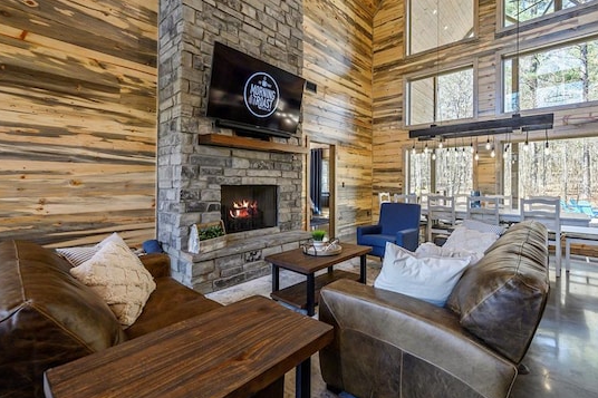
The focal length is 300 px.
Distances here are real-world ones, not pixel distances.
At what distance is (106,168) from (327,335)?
10.3ft

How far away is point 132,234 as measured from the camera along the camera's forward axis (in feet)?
11.9

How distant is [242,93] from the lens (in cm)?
374

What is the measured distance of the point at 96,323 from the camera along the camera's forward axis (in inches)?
48.9

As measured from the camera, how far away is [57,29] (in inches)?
117

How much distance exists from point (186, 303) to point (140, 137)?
2.41m

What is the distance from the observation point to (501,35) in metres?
5.43

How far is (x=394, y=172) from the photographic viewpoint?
22.9 feet

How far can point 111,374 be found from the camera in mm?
1024

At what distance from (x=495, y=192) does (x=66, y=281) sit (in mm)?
6377

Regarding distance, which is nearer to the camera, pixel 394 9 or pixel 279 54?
pixel 279 54

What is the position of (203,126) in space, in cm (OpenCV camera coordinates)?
(-111, -86, 355)

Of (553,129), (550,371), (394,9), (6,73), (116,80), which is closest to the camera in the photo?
(550,371)

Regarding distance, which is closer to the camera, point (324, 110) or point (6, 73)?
point (6, 73)

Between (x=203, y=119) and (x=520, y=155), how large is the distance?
5625mm

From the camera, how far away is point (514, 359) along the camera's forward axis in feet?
4.00

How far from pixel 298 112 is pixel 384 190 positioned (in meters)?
3.57

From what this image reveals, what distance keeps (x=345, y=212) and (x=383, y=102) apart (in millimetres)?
2936

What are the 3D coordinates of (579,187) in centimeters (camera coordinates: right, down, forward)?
(487, -20, 488)

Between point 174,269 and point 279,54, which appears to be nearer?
point 174,269

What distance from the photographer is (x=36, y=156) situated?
9.68 feet

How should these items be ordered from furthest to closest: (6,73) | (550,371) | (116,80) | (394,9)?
(394,9) → (116,80) → (6,73) → (550,371)

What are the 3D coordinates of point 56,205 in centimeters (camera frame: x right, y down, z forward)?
(-235, 5, 309)
